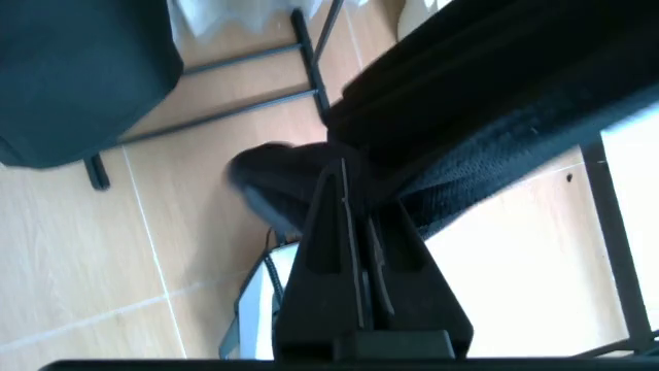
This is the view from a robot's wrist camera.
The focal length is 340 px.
### Roughly how far is the surface at (56, 247) from the surface at (35, 346) in the actual scene?
~30.0 cm

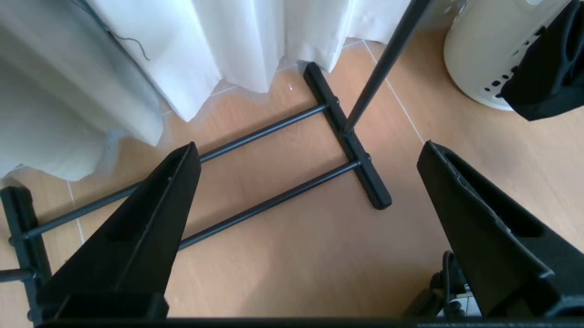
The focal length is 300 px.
### Roughly how far is the surface at (482, 93) from the surface at (499, 127) in the actual scene?
~10.8 cm

